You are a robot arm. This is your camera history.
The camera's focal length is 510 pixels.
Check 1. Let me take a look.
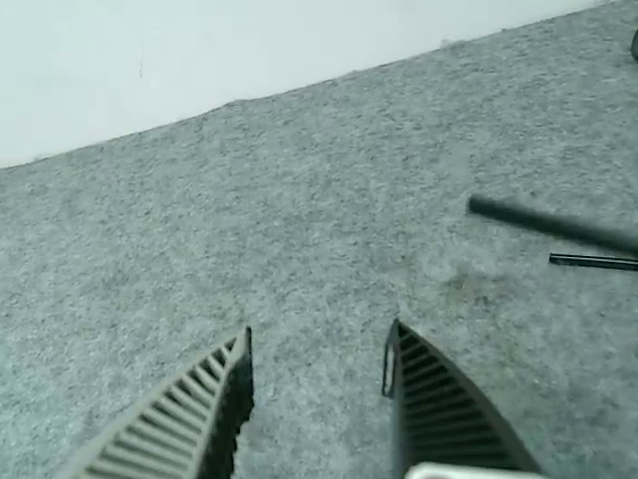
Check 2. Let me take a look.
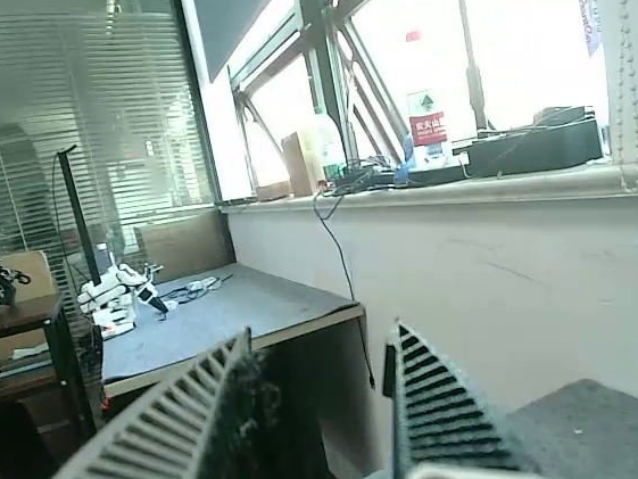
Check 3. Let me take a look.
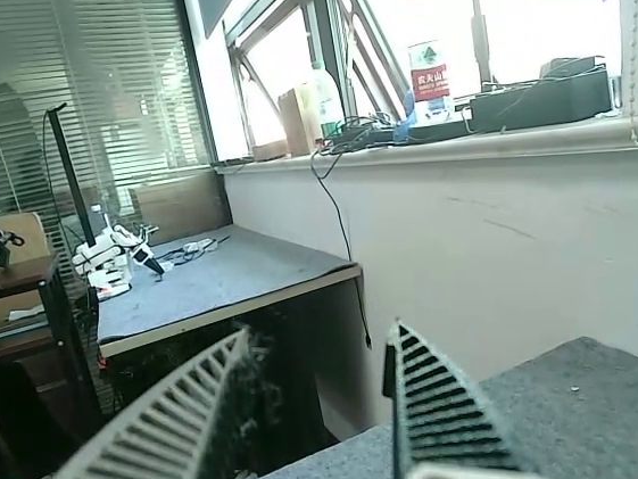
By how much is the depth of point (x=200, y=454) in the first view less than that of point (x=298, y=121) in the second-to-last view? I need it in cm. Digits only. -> 154.8
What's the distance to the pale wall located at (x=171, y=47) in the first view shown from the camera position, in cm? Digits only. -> 42.1
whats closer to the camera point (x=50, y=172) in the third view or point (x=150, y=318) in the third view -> point (x=150, y=318) in the third view
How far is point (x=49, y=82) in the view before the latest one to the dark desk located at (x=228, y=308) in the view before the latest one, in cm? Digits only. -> 123.3
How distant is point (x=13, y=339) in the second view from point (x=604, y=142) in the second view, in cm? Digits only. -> 166.0
